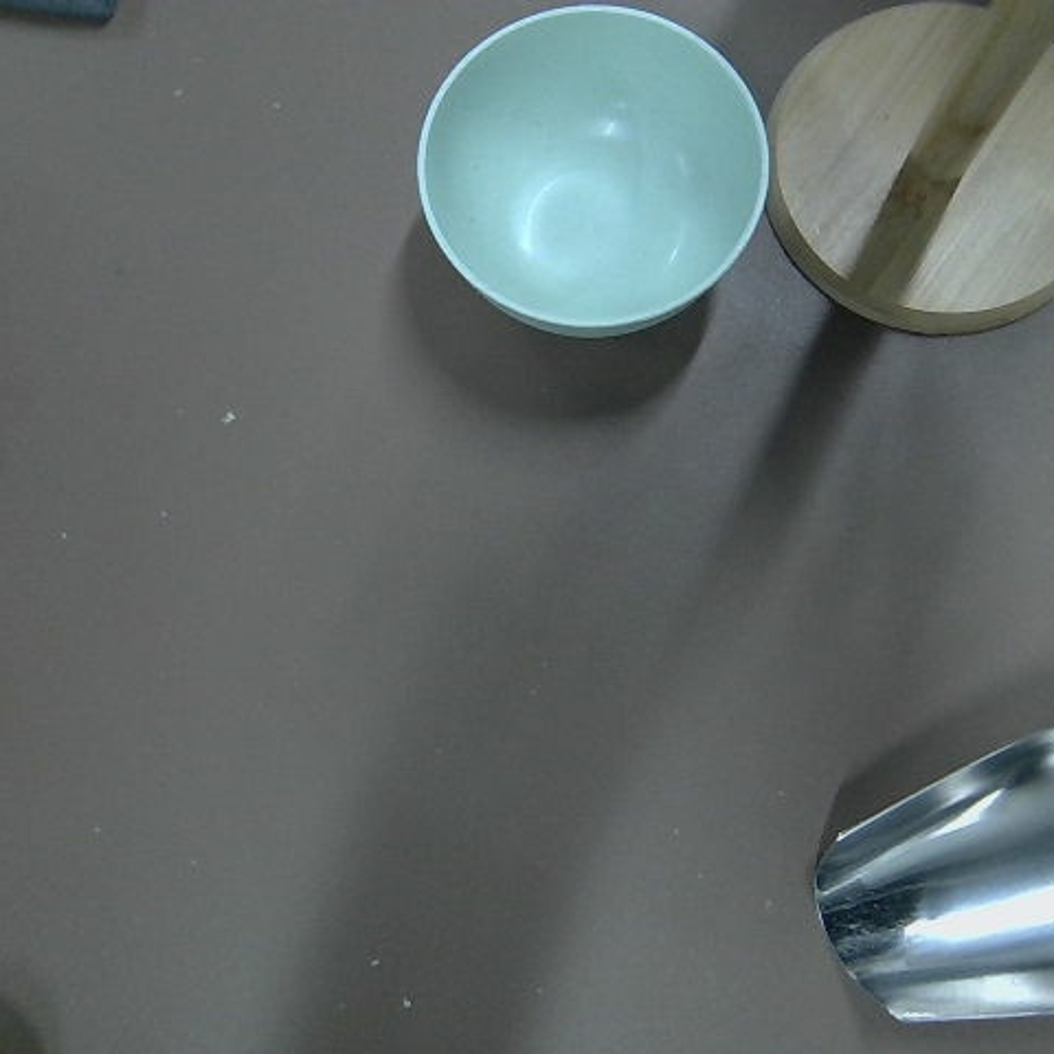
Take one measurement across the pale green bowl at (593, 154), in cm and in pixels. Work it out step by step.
Physical size ~ 13.2 cm
Opposite edges: (474, 285), (710, 49)
Size in pixels = sqrt((710 - 474)**2 + (285 - 49)**2) = 334 px
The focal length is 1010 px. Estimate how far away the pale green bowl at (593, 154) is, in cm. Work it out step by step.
Distance = focal length * physical size / size in pixels = 1010 * 13.2 / 334 = 39.9 cm
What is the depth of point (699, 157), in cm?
42.0
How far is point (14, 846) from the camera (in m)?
0.404
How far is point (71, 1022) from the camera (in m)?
0.391
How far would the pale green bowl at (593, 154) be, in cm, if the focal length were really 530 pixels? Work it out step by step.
Distance = focal length * physical size / size in pixels = 530 * 13.2 / 334 = 20.9 cm
